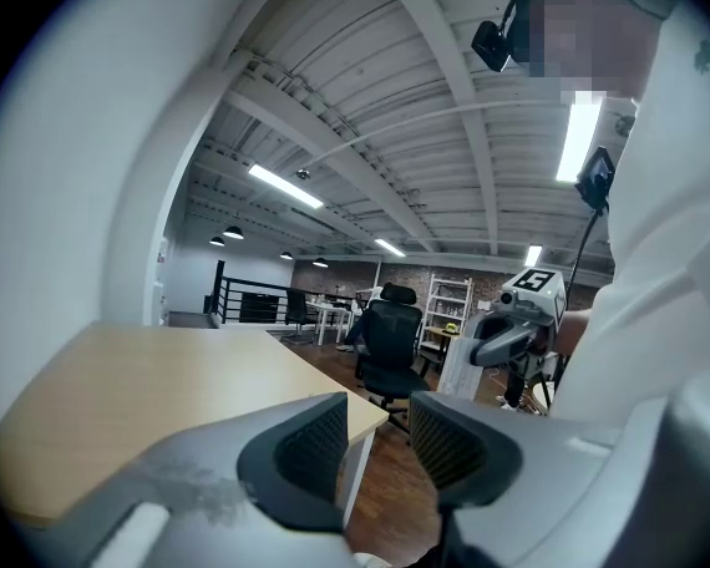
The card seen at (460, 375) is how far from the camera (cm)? About 18.3 cm from the camera.
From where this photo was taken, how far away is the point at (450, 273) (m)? The point at (450, 273) sits about 4.565 m away.
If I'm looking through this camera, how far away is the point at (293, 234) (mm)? Close to 4848 mm.
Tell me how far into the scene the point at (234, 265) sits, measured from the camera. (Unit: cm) Roughly 471.2 cm from the viewpoint.
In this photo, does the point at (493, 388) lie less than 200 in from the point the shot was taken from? yes
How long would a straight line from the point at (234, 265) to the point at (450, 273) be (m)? Roughly 5.756 m.
